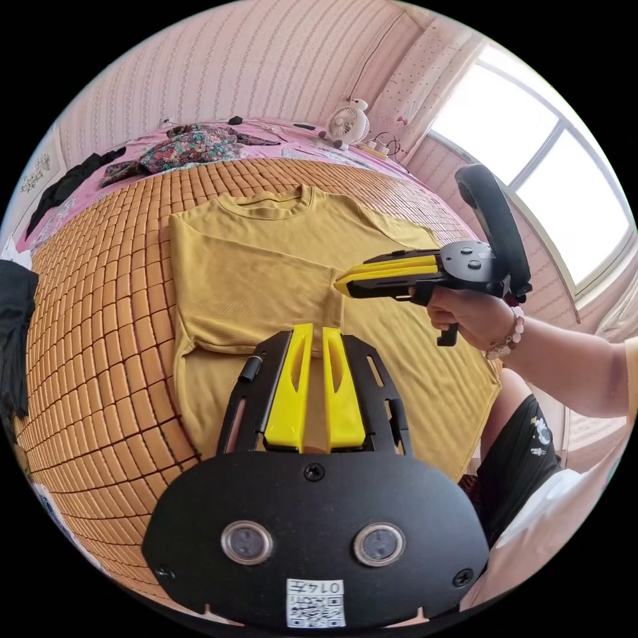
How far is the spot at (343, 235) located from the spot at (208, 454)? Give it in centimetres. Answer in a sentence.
The distance of the spot at (343, 235) from the spot at (208, 454) is about 38.4cm.
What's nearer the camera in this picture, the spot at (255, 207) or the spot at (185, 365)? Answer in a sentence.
Looking at the spot at (255, 207) and the spot at (185, 365), what sits nearer the lens is the spot at (185, 365).
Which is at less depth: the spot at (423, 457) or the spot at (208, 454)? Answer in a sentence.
Between the spot at (423, 457) and the spot at (208, 454), the one that comes first in depth is the spot at (208, 454).
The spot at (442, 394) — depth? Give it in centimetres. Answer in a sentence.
The range from the camera to the spot at (442, 394) is 24.2cm.
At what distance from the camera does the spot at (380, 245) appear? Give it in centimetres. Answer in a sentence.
Seen from the camera, the spot at (380, 245) lies at a depth of 35.7cm.
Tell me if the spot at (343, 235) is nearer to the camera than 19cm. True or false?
false
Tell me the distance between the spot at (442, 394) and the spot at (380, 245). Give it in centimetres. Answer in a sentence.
In the real scene, the spot at (442, 394) and the spot at (380, 245) are separated by 30.2cm, point to point.
